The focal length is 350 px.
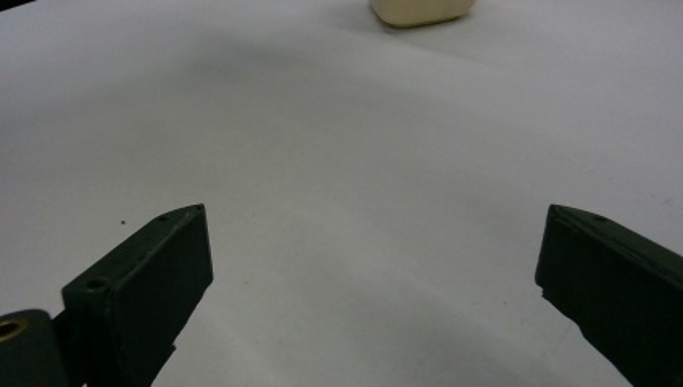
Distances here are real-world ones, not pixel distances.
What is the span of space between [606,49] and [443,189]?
17.9cm

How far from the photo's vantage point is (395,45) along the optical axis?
0.271 metres

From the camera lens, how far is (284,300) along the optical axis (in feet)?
0.466

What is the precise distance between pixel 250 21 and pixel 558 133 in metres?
0.279

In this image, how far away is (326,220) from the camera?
0.167 meters

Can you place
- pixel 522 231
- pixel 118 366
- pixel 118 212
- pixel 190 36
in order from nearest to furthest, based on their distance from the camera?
pixel 118 366, pixel 522 231, pixel 118 212, pixel 190 36

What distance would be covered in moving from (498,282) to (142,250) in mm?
125

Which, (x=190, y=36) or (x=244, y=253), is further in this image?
(x=190, y=36)

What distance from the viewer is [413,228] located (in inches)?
6.26

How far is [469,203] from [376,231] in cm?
4.7

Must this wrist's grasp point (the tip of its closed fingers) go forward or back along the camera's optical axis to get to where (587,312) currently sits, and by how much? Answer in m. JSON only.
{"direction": "back", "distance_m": 0.035}

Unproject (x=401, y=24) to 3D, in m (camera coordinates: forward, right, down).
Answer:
(0.279, 0.049, -0.134)

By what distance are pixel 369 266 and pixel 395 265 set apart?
1.1cm

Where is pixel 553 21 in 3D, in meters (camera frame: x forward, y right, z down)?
(0.272, 0.167, -0.134)

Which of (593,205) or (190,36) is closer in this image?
(593,205)

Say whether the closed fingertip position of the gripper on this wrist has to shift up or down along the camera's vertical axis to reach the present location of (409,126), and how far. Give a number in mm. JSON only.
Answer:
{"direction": "up", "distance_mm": 46}

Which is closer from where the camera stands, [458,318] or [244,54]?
[458,318]

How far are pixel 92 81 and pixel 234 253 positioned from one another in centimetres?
23.0

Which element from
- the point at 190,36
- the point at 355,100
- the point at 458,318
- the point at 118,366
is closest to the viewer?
the point at 118,366

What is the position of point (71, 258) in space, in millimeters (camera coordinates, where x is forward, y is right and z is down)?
(166, -129, 31)

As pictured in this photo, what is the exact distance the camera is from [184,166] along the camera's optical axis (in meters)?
0.202

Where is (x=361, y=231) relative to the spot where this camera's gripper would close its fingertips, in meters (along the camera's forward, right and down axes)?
(0.048, 0.001, 0.011)

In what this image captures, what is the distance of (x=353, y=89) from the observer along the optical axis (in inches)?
9.33

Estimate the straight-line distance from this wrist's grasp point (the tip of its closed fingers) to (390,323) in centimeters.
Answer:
4.8

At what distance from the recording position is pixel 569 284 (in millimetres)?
81

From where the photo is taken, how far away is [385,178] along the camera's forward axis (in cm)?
18.1

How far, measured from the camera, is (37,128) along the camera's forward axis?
9.64 inches
